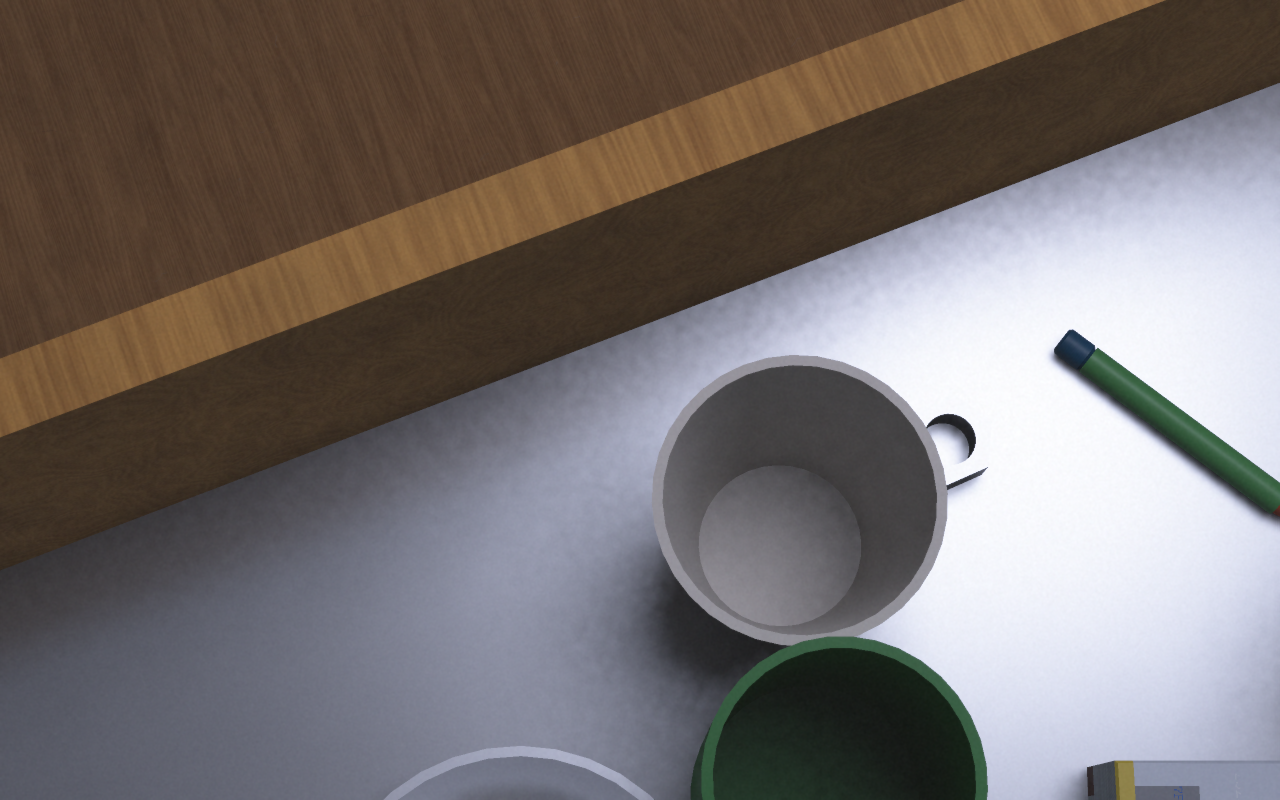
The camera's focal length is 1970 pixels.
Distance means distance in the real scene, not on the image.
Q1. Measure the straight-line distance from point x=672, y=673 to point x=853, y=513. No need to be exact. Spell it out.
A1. three inches

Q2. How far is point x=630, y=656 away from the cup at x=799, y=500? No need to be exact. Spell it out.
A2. three inches

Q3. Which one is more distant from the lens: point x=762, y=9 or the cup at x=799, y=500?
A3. point x=762, y=9

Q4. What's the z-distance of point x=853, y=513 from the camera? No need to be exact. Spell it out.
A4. twenty-five inches

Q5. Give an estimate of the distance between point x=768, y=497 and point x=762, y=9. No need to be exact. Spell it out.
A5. forty-one inches

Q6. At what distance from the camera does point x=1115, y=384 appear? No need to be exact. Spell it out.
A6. twenty-five inches

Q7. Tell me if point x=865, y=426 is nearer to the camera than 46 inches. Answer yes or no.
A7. yes

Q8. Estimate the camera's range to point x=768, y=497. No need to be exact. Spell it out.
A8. twenty-five inches

